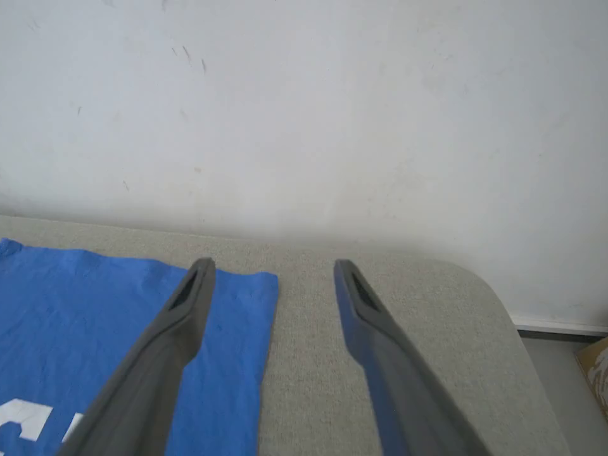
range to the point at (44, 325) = 28 centimeters
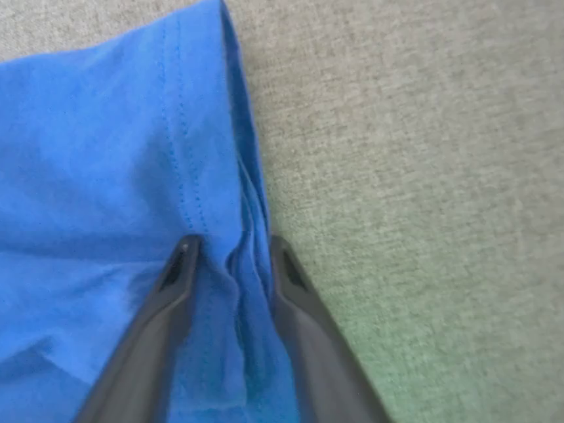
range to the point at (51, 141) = 10 centimeters
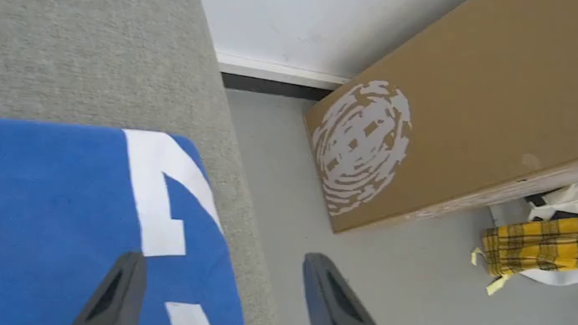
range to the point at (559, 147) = 56 centimeters
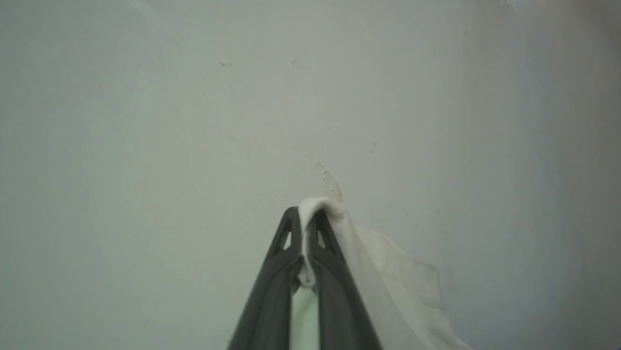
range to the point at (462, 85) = 39 centimeters
